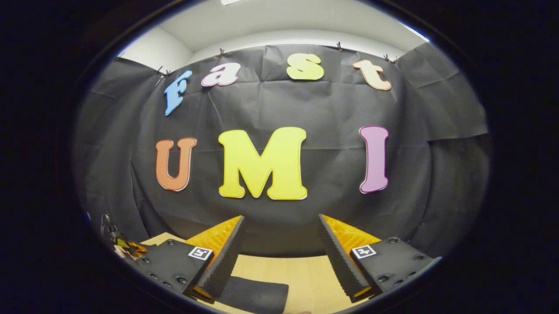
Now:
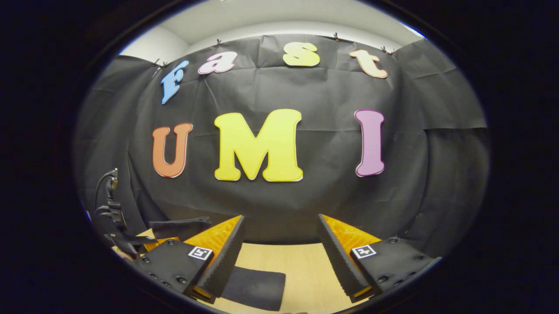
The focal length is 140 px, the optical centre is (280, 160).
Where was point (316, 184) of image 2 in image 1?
[320, 201]
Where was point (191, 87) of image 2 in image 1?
[195, 99]
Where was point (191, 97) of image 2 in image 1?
[195, 110]
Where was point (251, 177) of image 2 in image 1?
[256, 195]
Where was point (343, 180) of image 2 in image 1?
[347, 197]
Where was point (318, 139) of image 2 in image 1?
[322, 157]
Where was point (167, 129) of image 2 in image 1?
[171, 142]
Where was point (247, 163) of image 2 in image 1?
[252, 181]
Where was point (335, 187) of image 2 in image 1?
[338, 204]
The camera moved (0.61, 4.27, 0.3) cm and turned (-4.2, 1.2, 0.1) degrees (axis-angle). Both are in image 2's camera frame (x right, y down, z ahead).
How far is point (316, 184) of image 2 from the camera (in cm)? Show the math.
Same point in image 1: (320, 201)
Lens distortion: too large to triangulate
Depth by eye ≈ 54.7 cm
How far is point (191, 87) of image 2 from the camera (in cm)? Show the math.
Same point in image 1: (195, 99)
Lens distortion: too large to triangulate
Depth by eye ≈ 59.4 cm
